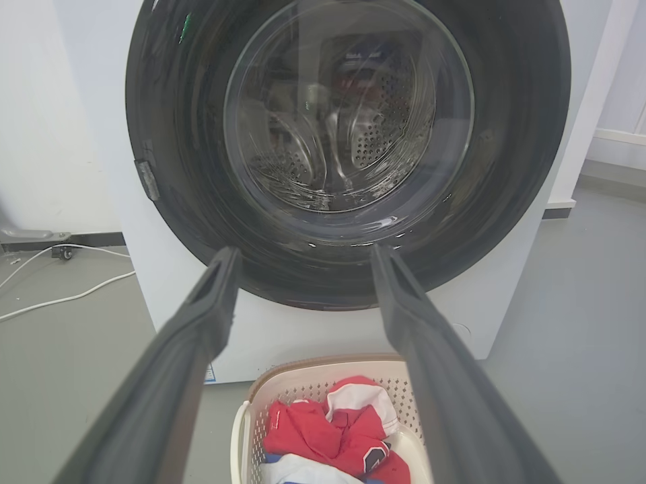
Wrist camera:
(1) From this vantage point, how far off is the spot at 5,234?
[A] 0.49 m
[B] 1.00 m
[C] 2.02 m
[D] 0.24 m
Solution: B
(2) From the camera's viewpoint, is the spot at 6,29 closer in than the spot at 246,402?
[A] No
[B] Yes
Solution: A
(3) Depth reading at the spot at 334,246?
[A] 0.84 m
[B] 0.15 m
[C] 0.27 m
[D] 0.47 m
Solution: D
